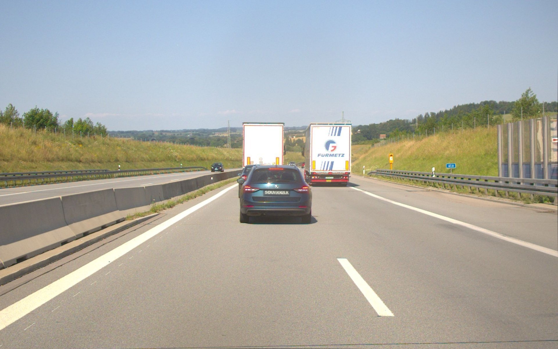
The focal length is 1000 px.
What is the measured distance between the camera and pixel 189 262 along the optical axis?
48.8 feet

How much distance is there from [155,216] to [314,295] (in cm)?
1475

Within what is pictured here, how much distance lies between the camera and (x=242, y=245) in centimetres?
1817

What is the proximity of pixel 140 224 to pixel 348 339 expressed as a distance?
14.8 metres

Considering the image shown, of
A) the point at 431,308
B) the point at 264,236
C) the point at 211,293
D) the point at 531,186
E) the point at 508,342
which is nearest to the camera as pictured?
the point at 508,342

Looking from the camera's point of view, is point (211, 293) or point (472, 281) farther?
point (472, 281)

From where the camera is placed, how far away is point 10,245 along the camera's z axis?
13633mm

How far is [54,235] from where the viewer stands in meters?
16.2

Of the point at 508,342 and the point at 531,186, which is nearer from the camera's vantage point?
the point at 508,342

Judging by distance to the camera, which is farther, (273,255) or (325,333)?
(273,255)

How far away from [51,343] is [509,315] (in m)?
4.63

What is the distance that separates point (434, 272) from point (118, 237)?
746 cm

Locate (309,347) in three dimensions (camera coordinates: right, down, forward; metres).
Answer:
(0.27, 1.46, 8.31)

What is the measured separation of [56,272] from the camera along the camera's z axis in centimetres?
1356

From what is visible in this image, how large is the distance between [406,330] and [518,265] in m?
6.22

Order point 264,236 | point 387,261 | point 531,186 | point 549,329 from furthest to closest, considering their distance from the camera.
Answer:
point 531,186, point 264,236, point 387,261, point 549,329

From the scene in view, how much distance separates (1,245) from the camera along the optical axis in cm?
1326

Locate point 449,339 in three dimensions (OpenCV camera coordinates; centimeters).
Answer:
(150, 145, 865)

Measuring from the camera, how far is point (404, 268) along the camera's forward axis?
14.4 metres

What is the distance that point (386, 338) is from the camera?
28.4 feet

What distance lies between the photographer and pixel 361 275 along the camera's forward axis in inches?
528

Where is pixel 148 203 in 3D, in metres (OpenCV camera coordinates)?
(-3.63, 0.92, 28.06)

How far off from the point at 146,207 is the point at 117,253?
1123 centimetres
